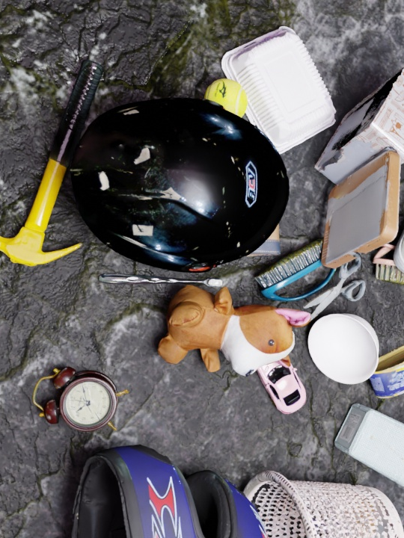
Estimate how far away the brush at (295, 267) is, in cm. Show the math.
Edge pixels: (255, 279), (322, 243)
Physical span across the line of sight ≈ 11.8 cm
Span in the image = sqrt((322 - 255)^2 + (279 - 243)^2) = 76 px
Focal length ≈ 690 px
Depth = focal length * physical span / span in the image = 690 * 11.8 / 76 = 107.1 cm
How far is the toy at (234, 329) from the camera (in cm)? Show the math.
Edge pixels: (167, 318), (294, 345)
Physical span across the line of sight ≈ 18.6 cm
Span in the image = sqrt((294 - 167)^2 + (345 - 318)^2) = 130 px
Depth = focal length * physical span / span in the image = 690 * 18.6 / 130 = 98.7 cm
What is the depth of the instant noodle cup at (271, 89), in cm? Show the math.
Edge pixels: (255, 38), (307, 140)
Physical span across the line of sight ≈ 17.6 cm
Span in the image = sqrt((307 - 255)^2 + (140 - 38)^2) = 114 px
Depth = focal length * physical span / span in the image = 690 * 17.6 / 114 = 106.5 cm
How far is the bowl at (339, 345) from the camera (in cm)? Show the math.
Edge pixels: (307, 347), (379, 347)
Physical span across the line of sight ≈ 11.2 cm
Span in the image = 379 - 307 = 72 px
Depth = focal length * physical span / span in the image = 690 * 11.2 / 72 = 107.3 cm
